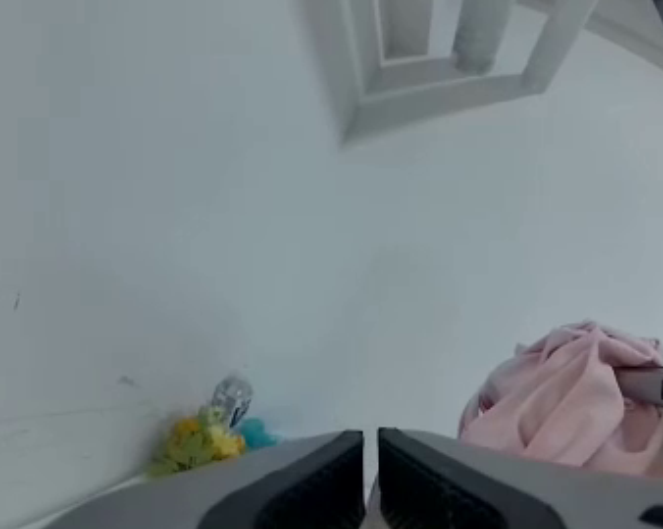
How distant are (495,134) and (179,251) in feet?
2.883

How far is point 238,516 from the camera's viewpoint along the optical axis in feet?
0.171

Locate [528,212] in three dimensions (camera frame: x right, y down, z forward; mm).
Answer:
(531, -147, 696)

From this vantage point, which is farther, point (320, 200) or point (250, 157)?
point (320, 200)

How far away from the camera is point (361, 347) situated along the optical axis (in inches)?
27.09

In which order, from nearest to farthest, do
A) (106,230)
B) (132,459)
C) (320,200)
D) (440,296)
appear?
(106,230) → (132,459) → (440,296) → (320,200)

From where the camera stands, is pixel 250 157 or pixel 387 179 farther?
pixel 387 179

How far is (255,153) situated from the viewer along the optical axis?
1.961 ft

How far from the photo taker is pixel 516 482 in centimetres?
5.5

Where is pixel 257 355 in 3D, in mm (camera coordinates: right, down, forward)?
(-189, 230, 728)

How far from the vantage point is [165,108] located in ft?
1.230

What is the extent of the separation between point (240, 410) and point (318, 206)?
1.826 ft

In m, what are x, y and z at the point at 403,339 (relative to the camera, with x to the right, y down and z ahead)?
(0.169, 0.181, 0.676)

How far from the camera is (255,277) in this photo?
2.325ft

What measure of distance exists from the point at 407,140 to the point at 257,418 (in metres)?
0.860

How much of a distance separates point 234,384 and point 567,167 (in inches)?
43.63

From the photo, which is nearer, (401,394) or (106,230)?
(106,230)

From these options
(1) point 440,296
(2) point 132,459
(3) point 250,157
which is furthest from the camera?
(1) point 440,296

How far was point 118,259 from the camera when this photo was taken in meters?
0.367

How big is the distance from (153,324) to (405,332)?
524 millimetres

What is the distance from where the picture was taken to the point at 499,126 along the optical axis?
774mm

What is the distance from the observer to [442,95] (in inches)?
32.79

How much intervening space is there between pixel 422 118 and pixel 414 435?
92.1 centimetres
